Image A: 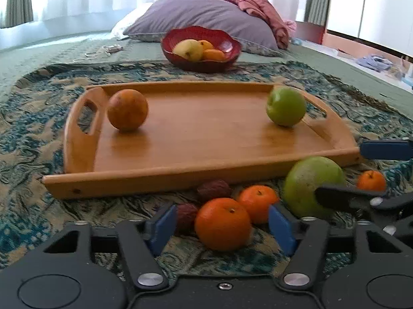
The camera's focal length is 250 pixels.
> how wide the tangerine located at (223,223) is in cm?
4.2
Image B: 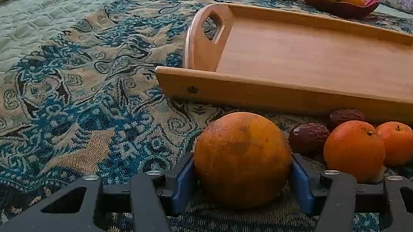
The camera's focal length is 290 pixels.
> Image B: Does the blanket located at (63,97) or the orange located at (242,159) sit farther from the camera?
blanket
